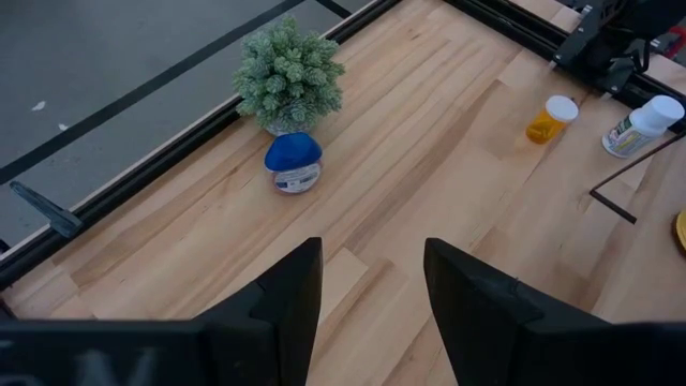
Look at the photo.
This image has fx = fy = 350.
### How far must the jaws travel forward to reach the level of the blue-capped bottle (centimeters)? Format: JSON
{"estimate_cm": 30.2}

### The gripper must shift which way to line up with the blue-capped bottle, left or right? Format: JSON
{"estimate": "left"}

